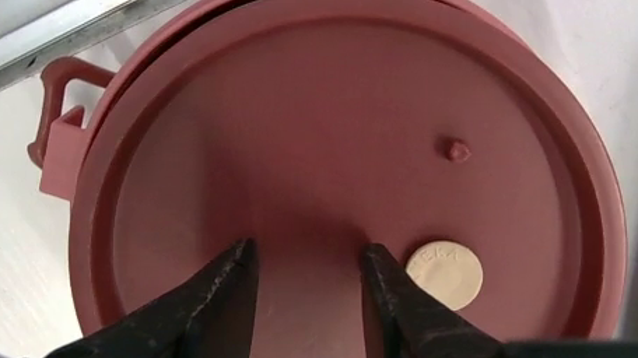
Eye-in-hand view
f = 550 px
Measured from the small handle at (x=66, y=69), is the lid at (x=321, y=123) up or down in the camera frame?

down

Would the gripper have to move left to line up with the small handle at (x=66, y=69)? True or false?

True

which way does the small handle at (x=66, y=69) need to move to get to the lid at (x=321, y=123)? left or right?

right

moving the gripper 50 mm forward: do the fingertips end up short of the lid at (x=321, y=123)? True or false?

False

